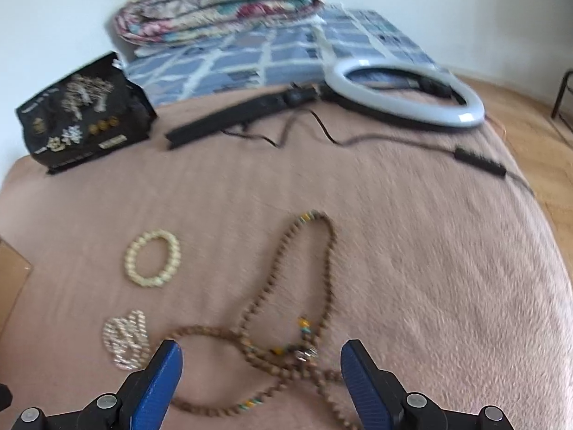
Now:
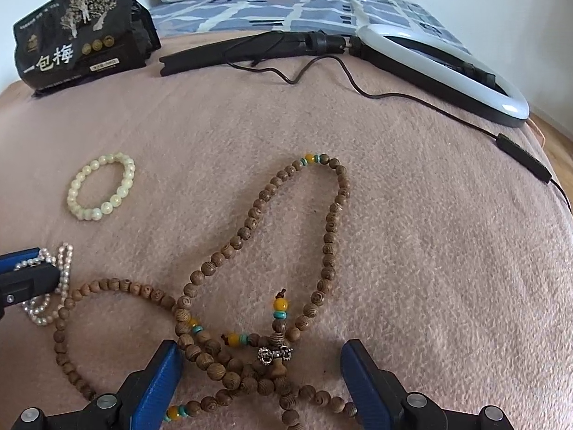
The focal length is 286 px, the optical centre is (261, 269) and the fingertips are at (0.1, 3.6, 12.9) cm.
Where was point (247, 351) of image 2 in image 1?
[288, 356]
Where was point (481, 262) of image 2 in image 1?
[441, 266]
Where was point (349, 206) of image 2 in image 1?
[338, 248]
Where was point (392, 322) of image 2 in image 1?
[378, 320]
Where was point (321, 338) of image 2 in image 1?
[333, 339]
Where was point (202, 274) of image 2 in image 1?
[251, 313]
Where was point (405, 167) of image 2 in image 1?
[376, 205]
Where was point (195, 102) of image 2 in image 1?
[208, 175]
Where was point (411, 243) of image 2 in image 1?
[385, 264]
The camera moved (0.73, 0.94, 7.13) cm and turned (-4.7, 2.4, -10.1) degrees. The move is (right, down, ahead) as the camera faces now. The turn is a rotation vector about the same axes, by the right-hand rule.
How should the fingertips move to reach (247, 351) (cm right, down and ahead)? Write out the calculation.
In image 1: (288, 356)
Lens distortion: too large to triangulate
Depth by eye ~ 11.6 cm
Right of the camera = (x - centre x) * depth / focal length = (247 - 261) * 11.6 / 286 = -0.6 cm
Down from the camera = (y - centre y) * depth / focal length = (351 - 269) * 11.6 / 286 = 3.3 cm
From the fingertips = (right, down, depth) - fingertips = (-0.6, 3.3, 11.6) - (0.1, 3.6, 12.9) = (-0.7, -0.3, -1.3) cm
Between the fingers? yes
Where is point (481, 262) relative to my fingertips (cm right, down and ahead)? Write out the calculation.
In image 1: (441, 266)
Lens distortion: too large to triangulate
Depth by eye ~ 12.8 cm
Right of the camera ~ 12.6 cm
Down from the camera ~ -0.4 cm
From the fingertips = (right, down, depth) - fingertips = (12.6, -0.4, 12.8) - (0.1, 3.6, 12.9) = (12.5, -4.0, -0.1) cm
Between the fingers? no
